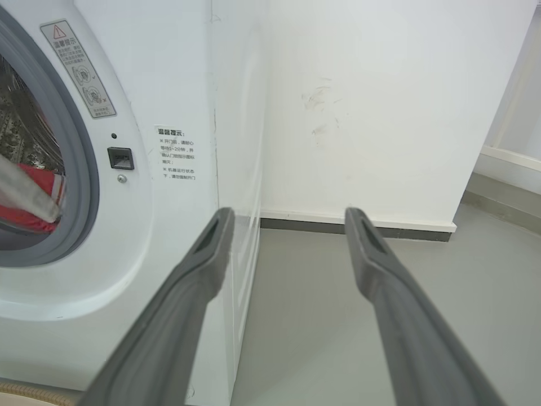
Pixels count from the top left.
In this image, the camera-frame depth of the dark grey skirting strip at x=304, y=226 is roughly 39.9 inches.
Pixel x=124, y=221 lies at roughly 12.8 inches from the camera.
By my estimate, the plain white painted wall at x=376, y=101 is 31.1 inches from the camera.
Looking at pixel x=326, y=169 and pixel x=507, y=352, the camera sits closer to pixel x=507, y=352.
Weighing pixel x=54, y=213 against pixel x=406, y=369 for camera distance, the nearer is pixel x=406, y=369.
